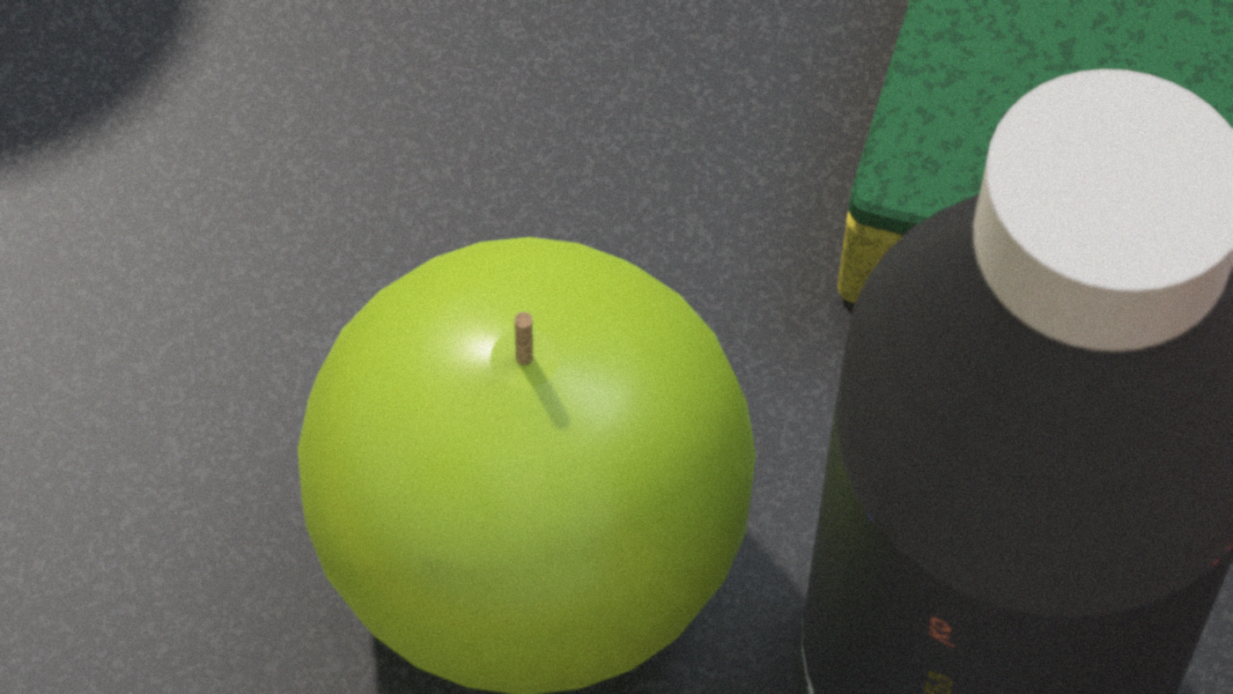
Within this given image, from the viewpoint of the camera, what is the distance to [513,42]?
20.43 inches

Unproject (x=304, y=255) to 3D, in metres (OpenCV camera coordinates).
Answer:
(-0.052, -0.015, 0.496)

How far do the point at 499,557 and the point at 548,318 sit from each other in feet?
0.11

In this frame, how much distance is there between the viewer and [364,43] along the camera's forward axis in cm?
51.8

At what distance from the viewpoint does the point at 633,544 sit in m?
0.41

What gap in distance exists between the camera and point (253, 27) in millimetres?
520

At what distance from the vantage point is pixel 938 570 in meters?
0.37

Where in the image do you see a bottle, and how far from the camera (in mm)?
[1039, 416], 350 mm

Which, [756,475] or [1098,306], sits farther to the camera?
[756,475]

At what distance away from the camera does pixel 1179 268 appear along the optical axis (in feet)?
1.09

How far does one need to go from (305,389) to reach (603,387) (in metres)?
0.08

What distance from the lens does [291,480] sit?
1.556 feet

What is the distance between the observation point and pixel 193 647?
459mm

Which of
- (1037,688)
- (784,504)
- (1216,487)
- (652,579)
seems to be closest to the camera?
(1216,487)

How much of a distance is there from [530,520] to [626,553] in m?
0.01

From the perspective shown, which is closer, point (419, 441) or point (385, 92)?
point (419, 441)

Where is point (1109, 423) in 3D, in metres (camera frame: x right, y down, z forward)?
(0.057, 0.009, 0.349)

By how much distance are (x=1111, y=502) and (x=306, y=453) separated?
128 millimetres
